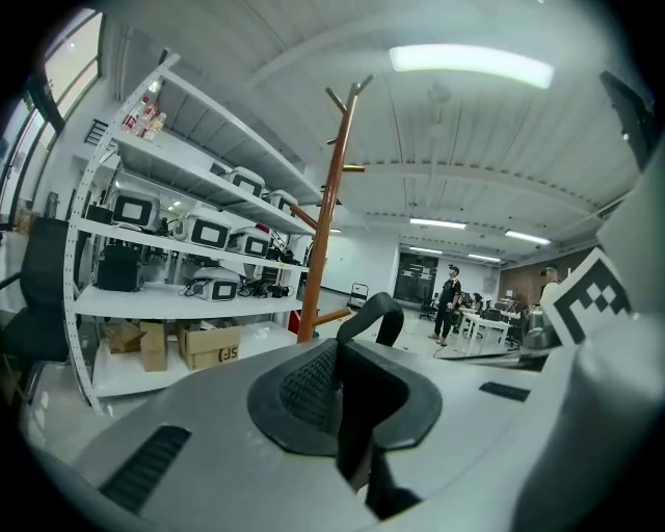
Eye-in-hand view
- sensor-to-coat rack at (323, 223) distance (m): 0.33
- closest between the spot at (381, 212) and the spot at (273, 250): spot at (273, 250)
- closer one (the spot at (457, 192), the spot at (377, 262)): spot at (457, 192)
